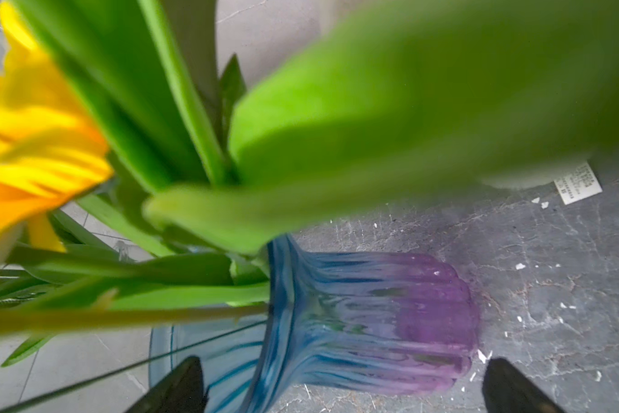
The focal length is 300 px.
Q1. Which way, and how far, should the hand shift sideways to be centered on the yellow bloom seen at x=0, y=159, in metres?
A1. left: 0.06

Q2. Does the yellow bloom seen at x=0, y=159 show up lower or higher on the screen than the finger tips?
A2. higher

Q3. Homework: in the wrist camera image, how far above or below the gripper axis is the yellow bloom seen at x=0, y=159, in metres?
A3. up: 0.07

